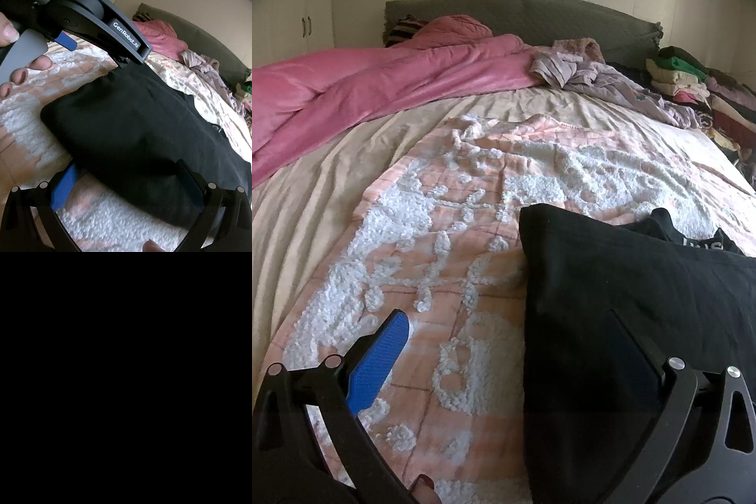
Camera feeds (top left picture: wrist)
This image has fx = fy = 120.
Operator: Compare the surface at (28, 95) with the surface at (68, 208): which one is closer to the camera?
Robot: The surface at (68, 208)
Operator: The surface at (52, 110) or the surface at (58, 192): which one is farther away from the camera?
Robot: The surface at (52, 110)
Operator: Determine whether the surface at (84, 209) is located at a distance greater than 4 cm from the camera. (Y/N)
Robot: Y
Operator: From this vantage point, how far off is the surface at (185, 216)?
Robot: 8.1 cm
